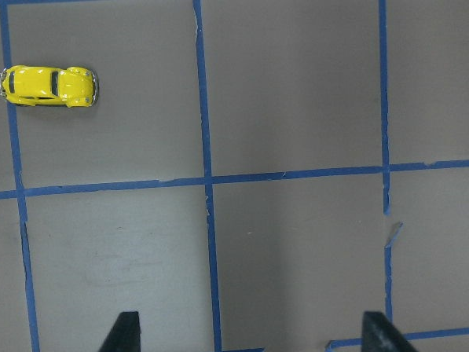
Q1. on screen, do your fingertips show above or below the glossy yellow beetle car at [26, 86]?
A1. Below

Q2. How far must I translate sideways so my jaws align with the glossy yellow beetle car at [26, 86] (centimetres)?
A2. Left by 24.3 centimetres

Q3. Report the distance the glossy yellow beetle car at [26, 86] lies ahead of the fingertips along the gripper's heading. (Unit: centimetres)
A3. 28.7 centimetres

